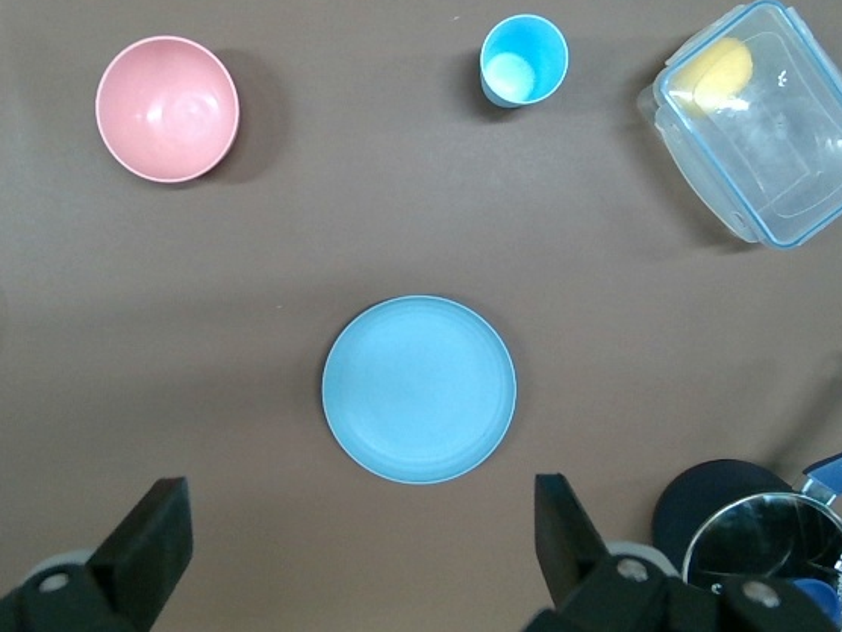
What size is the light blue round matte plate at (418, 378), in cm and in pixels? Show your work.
Actual span ≈ 20.3 cm
Opposite edges: (323, 389), (515, 389)
Span in pixels = 515 - 323 = 192 px
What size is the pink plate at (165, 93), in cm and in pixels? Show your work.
Actual span ≈ 13.8 cm
Opposite edges: (167, 37), (167, 182)
Span in pixels = 182 - 37 = 145 px
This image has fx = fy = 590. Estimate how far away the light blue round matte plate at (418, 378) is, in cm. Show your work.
Distance = focal length * actual span / span in pixels = 590 * 20.3 / 192 = 62.4 cm
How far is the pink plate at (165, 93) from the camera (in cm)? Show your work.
Distance = focal length * actual span / span in pixels = 590 * 13.8 / 145 = 56.2 cm
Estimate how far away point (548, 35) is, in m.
0.545
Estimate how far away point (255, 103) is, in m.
0.601
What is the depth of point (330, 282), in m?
0.618
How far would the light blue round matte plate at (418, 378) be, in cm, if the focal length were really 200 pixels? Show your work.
Distance = focal length * actual span / span in pixels = 200 * 20.3 / 192 = 21.1 cm
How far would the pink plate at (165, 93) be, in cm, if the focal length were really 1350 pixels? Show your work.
Distance = focal length * actual span / span in pixels = 1350 * 13.8 / 145 = 128.5 cm
